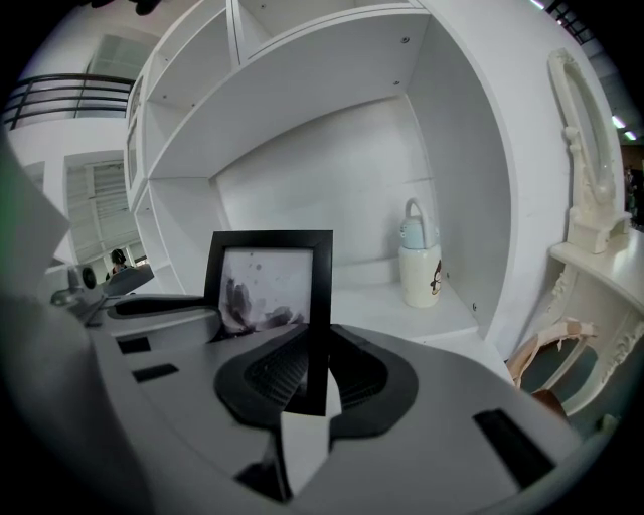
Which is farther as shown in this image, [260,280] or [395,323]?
[395,323]

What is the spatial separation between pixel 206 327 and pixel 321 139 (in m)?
0.454

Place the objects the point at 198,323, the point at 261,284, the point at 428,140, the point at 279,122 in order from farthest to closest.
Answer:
the point at 279,122
the point at 428,140
the point at 261,284
the point at 198,323

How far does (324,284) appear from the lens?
4.74 inches

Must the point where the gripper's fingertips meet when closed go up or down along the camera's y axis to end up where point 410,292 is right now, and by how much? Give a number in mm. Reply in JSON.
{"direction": "down", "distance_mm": 24}

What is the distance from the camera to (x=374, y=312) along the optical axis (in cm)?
31.0

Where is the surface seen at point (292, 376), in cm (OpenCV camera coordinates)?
(-1.9, 7.8, 8.1)

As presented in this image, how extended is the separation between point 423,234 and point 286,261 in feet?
0.758

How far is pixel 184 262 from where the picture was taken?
0.365 m

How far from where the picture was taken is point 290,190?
42.9cm

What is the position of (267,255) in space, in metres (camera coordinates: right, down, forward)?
(-0.048, 0.002, 0.128)

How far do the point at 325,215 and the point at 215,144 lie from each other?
354 mm

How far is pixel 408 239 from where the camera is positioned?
9.96 inches

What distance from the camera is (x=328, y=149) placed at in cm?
35.7

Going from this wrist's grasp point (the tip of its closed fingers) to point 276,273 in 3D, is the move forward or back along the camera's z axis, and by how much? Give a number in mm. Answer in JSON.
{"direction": "forward", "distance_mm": 19}

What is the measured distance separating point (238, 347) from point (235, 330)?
0.220ft

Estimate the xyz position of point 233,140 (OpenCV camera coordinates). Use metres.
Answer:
(-0.228, -0.296, 0.308)

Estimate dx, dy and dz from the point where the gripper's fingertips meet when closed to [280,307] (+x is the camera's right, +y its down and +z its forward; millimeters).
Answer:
(-28, -8, 15)

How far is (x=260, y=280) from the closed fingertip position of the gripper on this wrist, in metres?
0.059

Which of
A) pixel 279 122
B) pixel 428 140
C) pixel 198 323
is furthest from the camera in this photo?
pixel 279 122

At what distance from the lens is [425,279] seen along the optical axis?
9.82 inches

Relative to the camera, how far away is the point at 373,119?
0.972 ft

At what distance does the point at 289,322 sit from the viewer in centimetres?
11.9

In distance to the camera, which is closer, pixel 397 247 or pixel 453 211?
pixel 453 211

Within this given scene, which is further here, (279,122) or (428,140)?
(279,122)

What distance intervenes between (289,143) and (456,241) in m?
0.490

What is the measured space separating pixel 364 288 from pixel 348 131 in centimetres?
42.2
